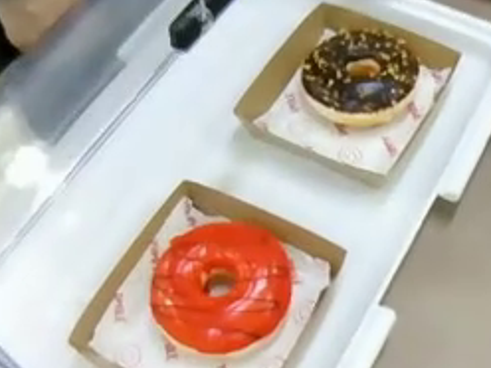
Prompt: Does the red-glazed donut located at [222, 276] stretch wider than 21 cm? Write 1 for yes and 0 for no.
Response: 0

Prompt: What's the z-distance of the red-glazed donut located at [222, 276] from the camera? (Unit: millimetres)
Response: 476 mm

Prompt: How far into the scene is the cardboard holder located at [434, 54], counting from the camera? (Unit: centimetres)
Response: 57.5 cm

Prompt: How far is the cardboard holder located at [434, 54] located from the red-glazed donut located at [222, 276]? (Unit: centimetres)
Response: 25.7 cm

